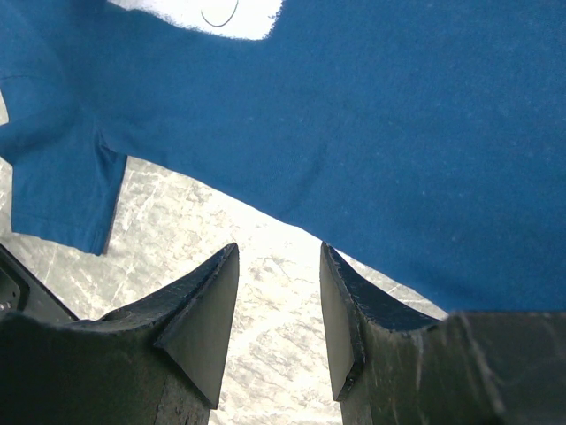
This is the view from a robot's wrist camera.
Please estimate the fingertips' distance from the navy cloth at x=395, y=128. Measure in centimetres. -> About 12.6cm straight-line.
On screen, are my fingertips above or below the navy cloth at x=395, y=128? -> The fingertips appear below the navy cloth at x=395, y=128 in the image.
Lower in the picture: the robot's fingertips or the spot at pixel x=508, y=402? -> The spot at pixel x=508, y=402 is lower in the picture.
